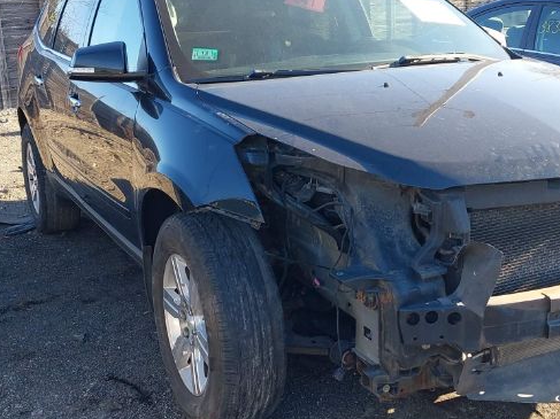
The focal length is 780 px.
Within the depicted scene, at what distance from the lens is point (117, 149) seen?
3953mm

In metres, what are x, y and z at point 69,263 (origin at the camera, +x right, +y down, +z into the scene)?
(-1.50, 0.39, 5.57)

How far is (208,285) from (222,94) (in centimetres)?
84

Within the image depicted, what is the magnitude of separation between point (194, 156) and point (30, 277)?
2.67 meters

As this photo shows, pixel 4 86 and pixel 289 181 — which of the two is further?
pixel 4 86

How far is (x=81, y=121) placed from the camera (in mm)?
4558

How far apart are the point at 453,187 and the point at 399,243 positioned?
0.26 meters

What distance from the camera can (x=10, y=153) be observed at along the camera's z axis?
31.1ft

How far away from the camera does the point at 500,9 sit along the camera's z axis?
755 centimetres

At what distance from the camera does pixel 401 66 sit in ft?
12.3

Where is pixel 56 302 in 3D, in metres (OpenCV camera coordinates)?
(-1.39, 0.58, 4.85)

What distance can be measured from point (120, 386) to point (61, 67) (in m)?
2.26

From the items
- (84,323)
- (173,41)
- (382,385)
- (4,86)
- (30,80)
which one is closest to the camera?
(382,385)

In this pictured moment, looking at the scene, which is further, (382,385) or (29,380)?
(29,380)

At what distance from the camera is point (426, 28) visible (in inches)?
166

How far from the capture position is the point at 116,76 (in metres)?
3.60

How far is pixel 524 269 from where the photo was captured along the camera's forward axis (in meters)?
2.81

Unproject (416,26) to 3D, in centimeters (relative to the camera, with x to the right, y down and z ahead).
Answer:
(74, -99, 421)

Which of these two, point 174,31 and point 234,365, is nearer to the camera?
point 234,365

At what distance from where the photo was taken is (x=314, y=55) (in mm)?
3796

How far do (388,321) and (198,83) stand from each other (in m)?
1.51

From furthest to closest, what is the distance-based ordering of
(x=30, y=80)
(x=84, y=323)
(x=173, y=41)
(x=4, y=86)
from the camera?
(x=4, y=86) > (x=30, y=80) > (x=84, y=323) > (x=173, y=41)

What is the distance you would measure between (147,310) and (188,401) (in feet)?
4.85
